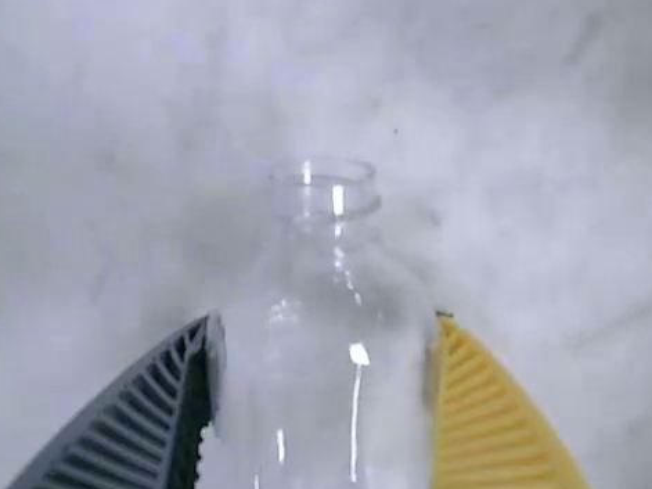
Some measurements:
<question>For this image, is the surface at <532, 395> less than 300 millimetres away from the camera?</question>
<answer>Yes</answer>
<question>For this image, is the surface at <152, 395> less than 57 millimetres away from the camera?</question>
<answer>No</answer>
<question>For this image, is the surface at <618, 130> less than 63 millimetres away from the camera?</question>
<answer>No</answer>
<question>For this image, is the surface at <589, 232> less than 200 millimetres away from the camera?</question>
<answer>Yes</answer>
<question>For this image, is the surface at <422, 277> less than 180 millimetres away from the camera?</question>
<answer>Yes</answer>
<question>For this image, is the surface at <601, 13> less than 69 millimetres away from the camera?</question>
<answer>No</answer>
